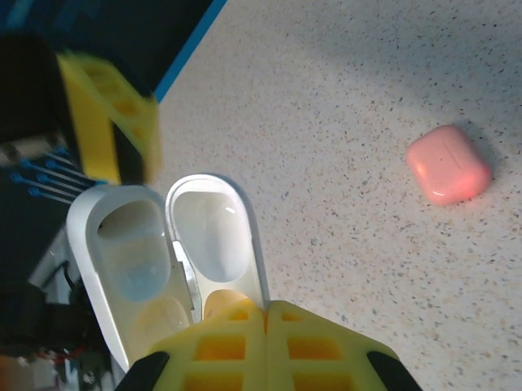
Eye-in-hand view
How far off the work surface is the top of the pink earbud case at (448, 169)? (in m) 0.022
